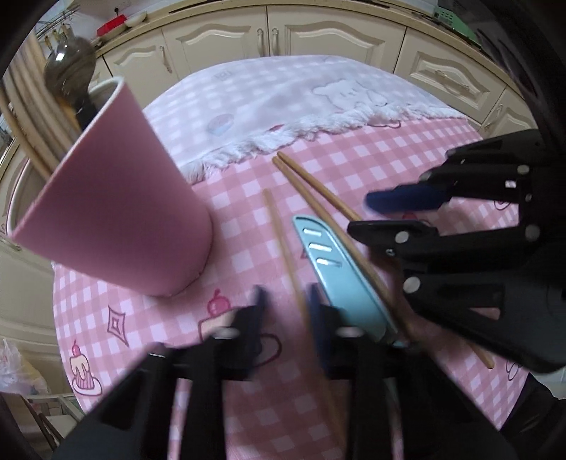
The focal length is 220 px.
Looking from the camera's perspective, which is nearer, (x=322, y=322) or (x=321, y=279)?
(x=322, y=322)

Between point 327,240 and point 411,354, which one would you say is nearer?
point 411,354

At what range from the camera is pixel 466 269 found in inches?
2.39

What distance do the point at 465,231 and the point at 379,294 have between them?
0.104 m

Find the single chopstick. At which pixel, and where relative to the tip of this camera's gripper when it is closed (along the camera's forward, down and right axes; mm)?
(283, 248), offset (7, -28, -1)

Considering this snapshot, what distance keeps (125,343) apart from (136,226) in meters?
0.108

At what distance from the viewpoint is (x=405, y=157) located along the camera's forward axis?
16.5 centimetres

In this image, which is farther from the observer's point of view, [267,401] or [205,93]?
[205,93]

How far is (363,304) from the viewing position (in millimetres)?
118

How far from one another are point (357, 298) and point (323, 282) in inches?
0.89

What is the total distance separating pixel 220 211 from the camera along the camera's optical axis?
0.148 m

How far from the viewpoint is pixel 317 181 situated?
0.503 feet

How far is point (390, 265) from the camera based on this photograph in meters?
0.131

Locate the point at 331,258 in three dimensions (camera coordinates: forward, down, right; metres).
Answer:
(0.130, 0.013, 0.028)

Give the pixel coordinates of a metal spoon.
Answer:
(69,69)

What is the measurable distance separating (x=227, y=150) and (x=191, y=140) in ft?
0.152

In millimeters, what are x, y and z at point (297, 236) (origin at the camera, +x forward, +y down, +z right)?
(140, 0, 8)

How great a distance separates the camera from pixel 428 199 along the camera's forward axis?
0.104m

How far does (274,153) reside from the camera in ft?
0.545
